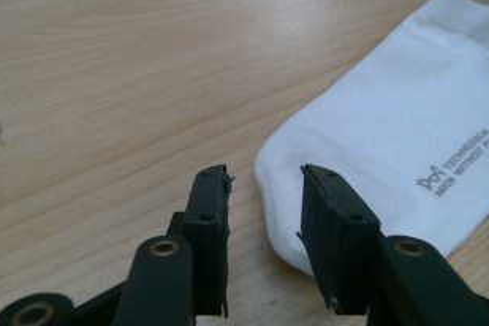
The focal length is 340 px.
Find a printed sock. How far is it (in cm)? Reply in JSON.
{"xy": [401, 143], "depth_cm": 14.4}
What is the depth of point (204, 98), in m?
0.164
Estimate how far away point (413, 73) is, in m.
0.160
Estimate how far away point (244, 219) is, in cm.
13.3
